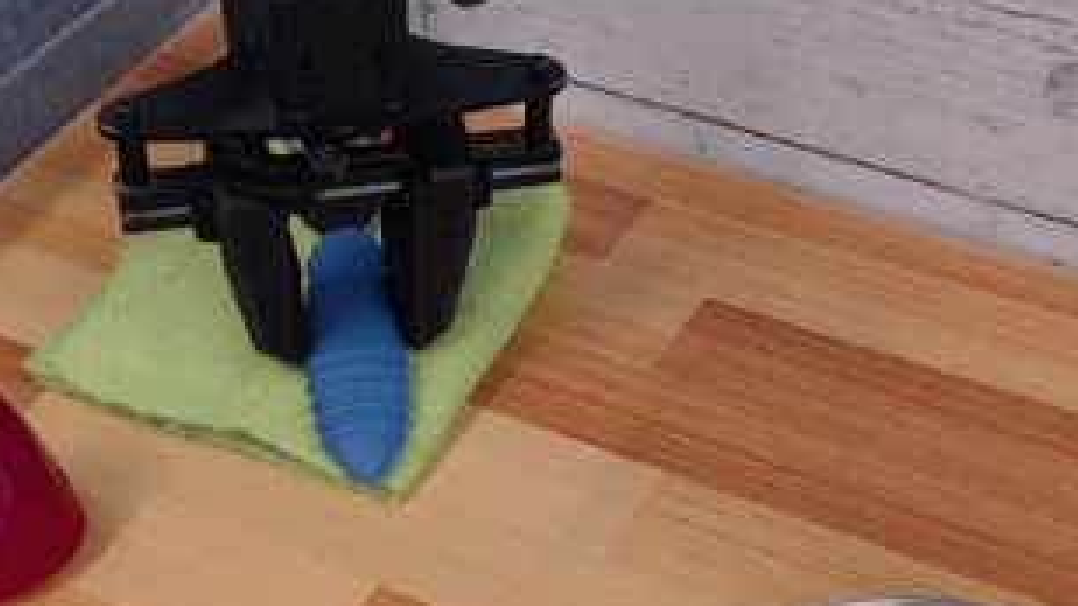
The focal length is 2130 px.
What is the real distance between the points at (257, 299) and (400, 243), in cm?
4.1
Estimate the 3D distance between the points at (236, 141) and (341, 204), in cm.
3.3
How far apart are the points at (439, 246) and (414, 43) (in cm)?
4.6
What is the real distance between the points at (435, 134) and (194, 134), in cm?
5.4
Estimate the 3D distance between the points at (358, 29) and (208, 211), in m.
0.057
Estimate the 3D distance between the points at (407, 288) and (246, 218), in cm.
5.3
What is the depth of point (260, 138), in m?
0.453
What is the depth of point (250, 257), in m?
0.469
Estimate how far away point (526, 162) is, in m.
0.486
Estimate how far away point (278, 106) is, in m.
0.449
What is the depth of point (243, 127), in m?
0.452
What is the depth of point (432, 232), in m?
0.480
